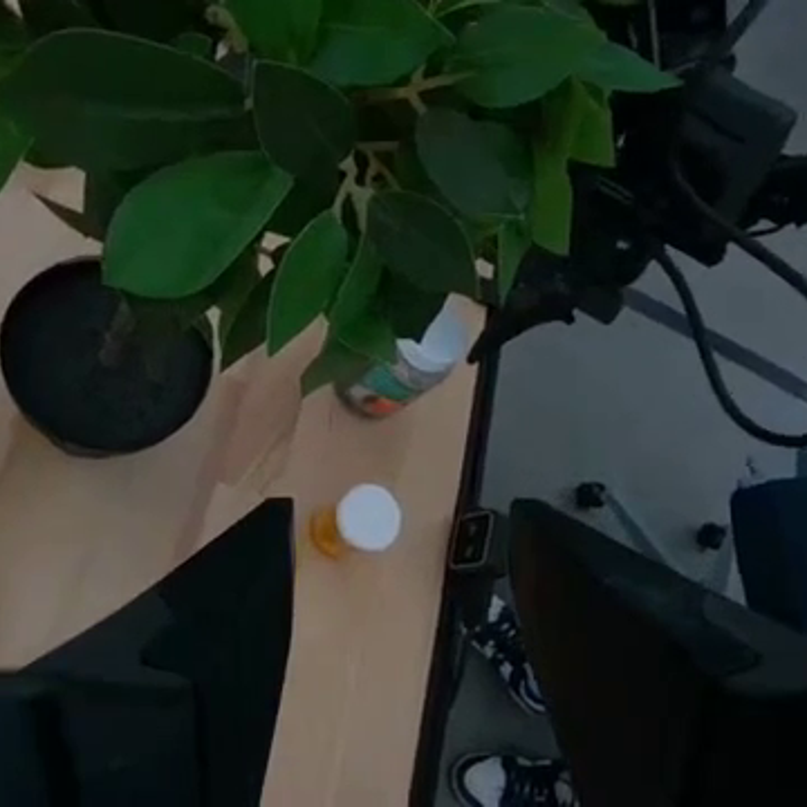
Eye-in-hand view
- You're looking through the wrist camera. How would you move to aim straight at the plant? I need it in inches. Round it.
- 0 inches to the left / 2 inches up
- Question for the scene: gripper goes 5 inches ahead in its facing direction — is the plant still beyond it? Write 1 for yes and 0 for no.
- 0
